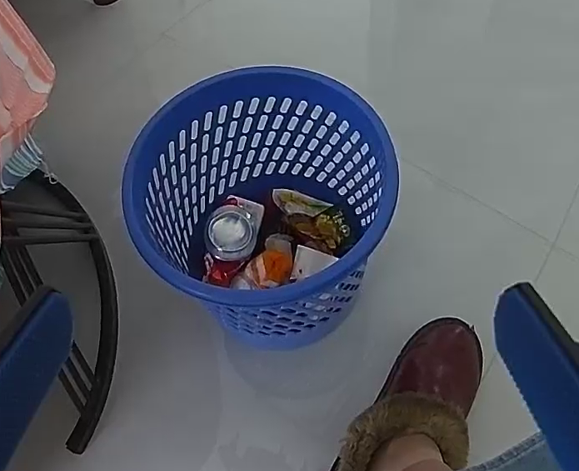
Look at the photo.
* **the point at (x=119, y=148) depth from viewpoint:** 0.792 m.
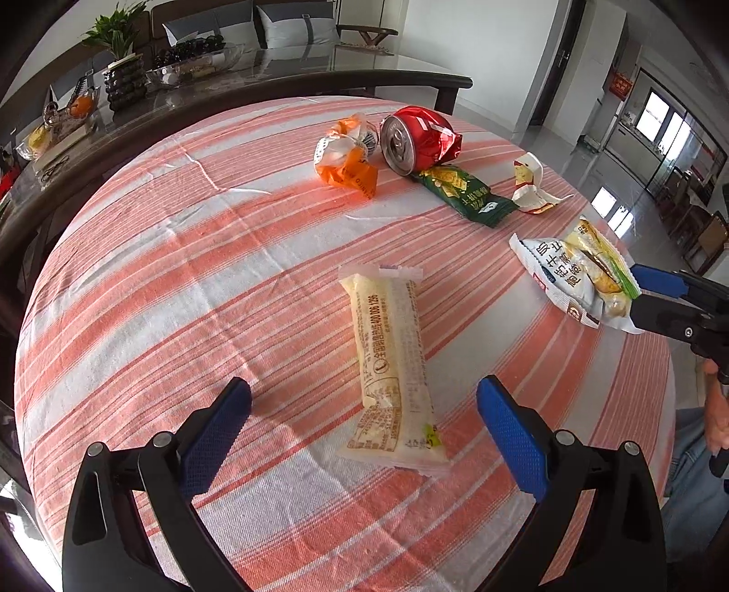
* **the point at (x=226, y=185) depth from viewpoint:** 0.194 m.
